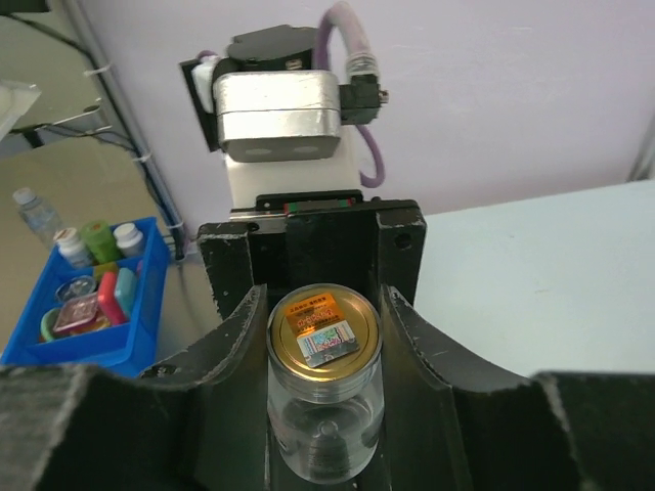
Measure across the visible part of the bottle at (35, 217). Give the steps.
Actual span ≈ 5.8 cm
Endpoints: (27, 225), (50, 204)
Apparent span = √((50 - 27)² + (225 - 204)²) = 31 px
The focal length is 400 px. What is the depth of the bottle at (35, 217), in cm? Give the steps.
Distance = focal length × actual span / apparent span = 400 × 5.8 / 31 = 74.8 cm
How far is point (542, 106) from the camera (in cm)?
76.8
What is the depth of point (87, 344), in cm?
62.3
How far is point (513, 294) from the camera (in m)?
0.665
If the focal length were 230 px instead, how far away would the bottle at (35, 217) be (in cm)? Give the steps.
Distance = focal length × actual span / apparent span = 230 × 5.8 / 31 = 43.0 cm
